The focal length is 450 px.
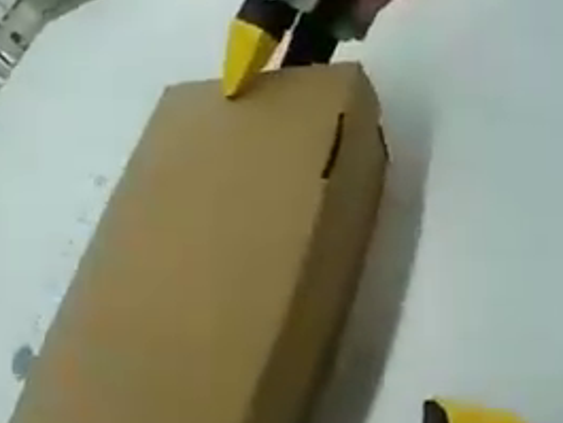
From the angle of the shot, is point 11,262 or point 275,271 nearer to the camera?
point 275,271

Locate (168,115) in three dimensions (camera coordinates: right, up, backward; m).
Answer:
(-0.077, 0.067, -0.301)

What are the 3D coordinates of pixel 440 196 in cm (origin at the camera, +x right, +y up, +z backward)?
(10.9, 1.0, -29.3)

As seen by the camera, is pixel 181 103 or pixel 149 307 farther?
pixel 181 103

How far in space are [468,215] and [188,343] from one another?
0.19 meters

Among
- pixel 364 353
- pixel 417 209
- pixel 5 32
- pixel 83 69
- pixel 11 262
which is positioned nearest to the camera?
pixel 364 353

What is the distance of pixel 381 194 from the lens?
0.31m

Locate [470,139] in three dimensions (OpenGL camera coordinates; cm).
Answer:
(13.8, 5.0, -30.2)

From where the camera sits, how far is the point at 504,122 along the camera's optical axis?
29.6 cm

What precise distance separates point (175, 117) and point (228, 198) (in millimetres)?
90

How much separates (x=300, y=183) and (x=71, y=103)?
528 mm

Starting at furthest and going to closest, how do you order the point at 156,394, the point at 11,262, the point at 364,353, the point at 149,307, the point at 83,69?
the point at 83,69
the point at 11,262
the point at 364,353
the point at 149,307
the point at 156,394

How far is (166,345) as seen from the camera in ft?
0.70

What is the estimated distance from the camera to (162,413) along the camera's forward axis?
192mm

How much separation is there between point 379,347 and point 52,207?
42.0cm

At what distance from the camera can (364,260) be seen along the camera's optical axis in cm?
29.0

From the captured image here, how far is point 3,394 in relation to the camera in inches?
14.58

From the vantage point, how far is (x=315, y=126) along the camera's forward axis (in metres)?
0.24

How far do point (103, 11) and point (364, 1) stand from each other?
690mm

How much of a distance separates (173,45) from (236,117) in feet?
1.13

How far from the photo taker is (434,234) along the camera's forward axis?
282mm

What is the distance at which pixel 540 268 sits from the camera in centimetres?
23.9

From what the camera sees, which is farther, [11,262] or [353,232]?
[11,262]
